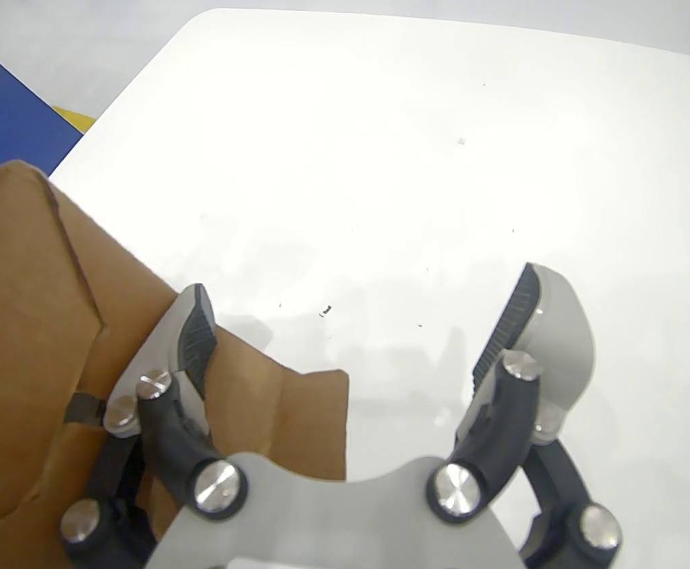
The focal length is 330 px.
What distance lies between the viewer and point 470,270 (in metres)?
0.264

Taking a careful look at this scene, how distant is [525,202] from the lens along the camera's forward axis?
27.5 centimetres

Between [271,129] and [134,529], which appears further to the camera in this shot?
[271,129]

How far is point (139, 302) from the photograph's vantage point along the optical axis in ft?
0.323

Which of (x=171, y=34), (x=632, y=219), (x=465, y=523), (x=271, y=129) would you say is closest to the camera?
(x=465, y=523)

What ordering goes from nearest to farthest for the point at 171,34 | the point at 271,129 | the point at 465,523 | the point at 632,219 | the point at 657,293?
the point at 465,523 → the point at 657,293 → the point at 632,219 → the point at 271,129 → the point at 171,34

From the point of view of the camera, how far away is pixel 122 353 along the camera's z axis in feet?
0.302

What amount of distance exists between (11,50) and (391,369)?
4.370 meters

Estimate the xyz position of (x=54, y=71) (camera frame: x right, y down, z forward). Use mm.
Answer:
(-2109, -1545, 2090)

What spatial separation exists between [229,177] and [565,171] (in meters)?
0.328

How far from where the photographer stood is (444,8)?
4.567ft

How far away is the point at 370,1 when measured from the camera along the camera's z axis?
1.531 metres

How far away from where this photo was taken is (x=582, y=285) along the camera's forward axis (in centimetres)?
24.3

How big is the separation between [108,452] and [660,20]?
1942 mm

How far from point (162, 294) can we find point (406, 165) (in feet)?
0.878

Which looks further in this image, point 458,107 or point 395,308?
point 458,107

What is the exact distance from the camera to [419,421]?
9.17 inches

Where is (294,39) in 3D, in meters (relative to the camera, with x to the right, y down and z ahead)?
(-0.066, -0.342, 0.429)

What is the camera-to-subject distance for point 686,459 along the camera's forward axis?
194 mm

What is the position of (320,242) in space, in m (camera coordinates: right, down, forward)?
(-0.018, -0.040, 0.302)

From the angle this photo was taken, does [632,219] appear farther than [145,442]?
Yes

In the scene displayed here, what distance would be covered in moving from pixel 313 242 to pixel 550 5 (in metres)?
1.716

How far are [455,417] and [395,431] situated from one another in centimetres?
4.2
